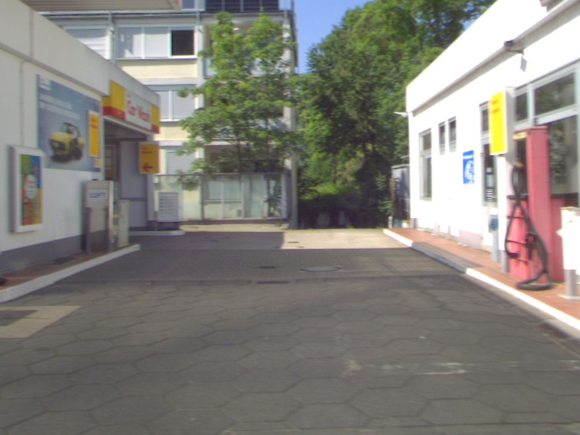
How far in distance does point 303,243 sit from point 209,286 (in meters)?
7.60

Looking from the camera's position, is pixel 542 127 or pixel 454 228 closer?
pixel 542 127

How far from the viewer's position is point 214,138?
87.7ft

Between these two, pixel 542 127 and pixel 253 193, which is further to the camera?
pixel 253 193

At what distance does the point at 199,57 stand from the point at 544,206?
2159 cm

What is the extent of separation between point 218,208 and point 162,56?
721 cm

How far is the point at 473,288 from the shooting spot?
8.18 metres

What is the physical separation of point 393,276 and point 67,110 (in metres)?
7.16

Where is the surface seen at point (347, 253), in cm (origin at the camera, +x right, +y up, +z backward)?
(134, -77, -1342)

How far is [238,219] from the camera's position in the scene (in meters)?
24.0

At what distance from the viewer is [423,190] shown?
18059 mm

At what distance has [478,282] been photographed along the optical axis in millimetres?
8601

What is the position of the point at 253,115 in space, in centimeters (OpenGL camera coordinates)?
(-142, 381, -2249)

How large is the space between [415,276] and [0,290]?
6076 millimetres

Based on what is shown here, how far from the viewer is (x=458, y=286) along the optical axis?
8486 mm

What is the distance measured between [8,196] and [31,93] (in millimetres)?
1886

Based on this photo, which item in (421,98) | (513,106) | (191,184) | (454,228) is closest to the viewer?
(513,106)

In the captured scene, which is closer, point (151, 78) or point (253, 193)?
point (253, 193)

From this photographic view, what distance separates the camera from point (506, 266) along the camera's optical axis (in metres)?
8.66

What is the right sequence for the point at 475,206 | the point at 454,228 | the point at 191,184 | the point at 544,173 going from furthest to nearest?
the point at 191,184 → the point at 454,228 → the point at 475,206 → the point at 544,173

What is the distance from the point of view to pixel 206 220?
2407cm

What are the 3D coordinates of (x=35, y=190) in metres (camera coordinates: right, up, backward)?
(-4.30, 0.45, -10.05)

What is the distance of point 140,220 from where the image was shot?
1886 cm
